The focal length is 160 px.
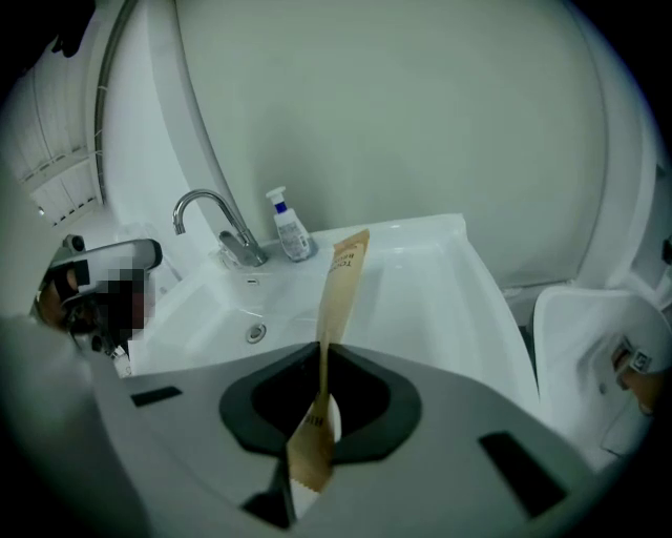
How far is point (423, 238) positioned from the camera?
29.2 centimetres

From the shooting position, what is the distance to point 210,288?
1.673 ft

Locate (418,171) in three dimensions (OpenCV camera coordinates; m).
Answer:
(0.222, -0.250, 0.353)

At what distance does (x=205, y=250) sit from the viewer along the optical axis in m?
0.608

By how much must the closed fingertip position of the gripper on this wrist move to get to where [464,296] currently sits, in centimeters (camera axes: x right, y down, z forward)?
(19.8, -0.9, 8.5)

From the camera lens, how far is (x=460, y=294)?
198 millimetres

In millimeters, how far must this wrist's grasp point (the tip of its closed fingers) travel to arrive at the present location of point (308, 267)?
262

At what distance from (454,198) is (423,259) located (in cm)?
25.3

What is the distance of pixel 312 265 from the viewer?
359 mm

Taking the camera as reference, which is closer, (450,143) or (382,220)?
(450,143)

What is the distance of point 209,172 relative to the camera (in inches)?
18.84

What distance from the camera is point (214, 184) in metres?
0.508

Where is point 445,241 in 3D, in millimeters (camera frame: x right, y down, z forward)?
(221, -50, 275)

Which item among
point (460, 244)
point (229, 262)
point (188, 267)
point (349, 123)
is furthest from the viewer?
point (188, 267)

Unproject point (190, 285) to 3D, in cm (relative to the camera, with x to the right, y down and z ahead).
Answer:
(-57.5, 7.5, 50.3)

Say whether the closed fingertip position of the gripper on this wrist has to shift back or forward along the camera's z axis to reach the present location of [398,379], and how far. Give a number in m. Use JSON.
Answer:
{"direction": "back", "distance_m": 0.048}

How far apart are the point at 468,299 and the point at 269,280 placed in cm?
42.1

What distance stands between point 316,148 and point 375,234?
0.306 m

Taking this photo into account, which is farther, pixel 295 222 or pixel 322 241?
pixel 322 241

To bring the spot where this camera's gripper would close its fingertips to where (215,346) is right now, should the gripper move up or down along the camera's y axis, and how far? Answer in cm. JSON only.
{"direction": "down", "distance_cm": 20.6}

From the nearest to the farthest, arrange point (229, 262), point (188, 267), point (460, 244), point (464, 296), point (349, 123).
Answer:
point (464, 296)
point (460, 244)
point (349, 123)
point (229, 262)
point (188, 267)

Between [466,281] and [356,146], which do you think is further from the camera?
[356,146]

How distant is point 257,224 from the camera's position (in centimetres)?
61.9

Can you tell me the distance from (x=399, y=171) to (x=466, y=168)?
18.4 cm

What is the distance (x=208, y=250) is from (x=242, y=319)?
386 mm

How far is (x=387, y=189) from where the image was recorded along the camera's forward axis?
1.337 feet

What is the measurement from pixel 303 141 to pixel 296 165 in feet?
0.250
